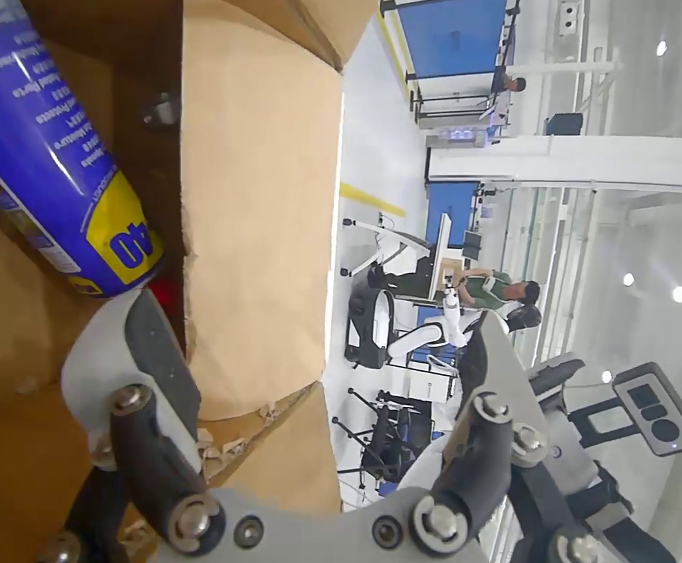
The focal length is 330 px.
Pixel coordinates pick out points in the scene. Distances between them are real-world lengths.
(1) how far is it the point at (457, 311) to the point at (81, 204)
Round it.
Solution: 266 centimeters.
(2) For the point at (416, 86) and the point at (81, 204), whose distance to the camera is larger?
Solution: The point at (416, 86).
(3) Which one is closer up, the point at (495, 425) or the point at (505, 246)?
Solution: The point at (495, 425).
